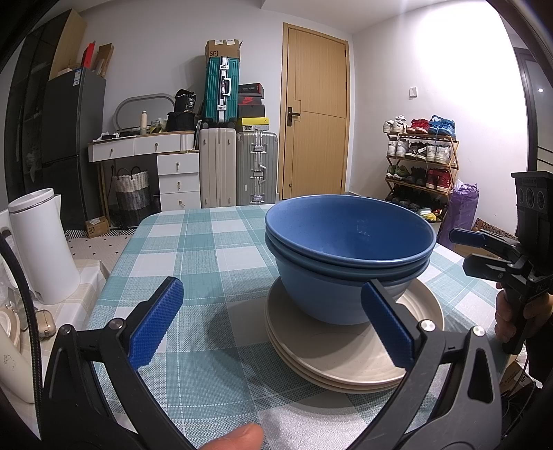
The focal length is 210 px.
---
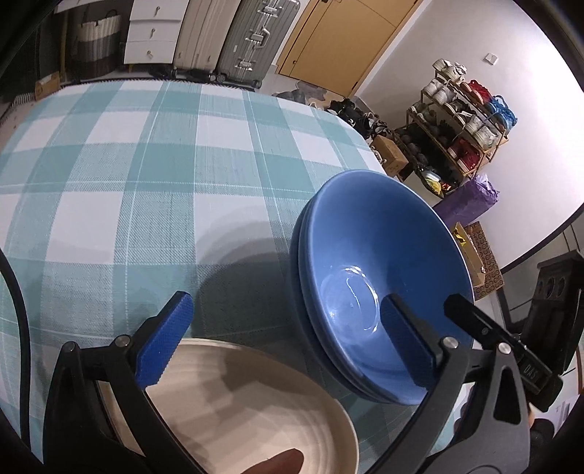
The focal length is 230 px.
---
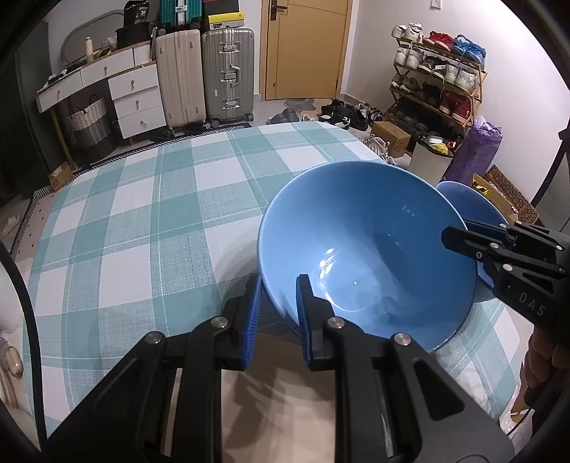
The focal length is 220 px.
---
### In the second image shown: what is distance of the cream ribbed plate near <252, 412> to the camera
0.13 m

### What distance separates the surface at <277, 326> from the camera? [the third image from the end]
0.21 m

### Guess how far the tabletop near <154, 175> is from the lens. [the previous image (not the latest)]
0.22 m

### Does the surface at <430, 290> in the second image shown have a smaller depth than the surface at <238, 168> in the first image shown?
yep

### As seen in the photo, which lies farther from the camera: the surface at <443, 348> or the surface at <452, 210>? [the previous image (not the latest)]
the surface at <452, 210>

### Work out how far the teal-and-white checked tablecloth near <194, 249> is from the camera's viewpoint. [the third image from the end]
0.45 m

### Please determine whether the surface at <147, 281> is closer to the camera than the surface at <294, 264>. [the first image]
nope

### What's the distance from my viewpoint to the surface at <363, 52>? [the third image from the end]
2.45 m

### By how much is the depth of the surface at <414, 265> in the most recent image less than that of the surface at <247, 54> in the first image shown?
1.96 m

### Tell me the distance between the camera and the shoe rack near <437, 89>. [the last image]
1.21 m

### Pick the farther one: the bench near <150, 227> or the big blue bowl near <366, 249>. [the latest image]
the bench

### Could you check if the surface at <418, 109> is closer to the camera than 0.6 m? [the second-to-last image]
nope

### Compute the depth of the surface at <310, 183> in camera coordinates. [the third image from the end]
3.07 m

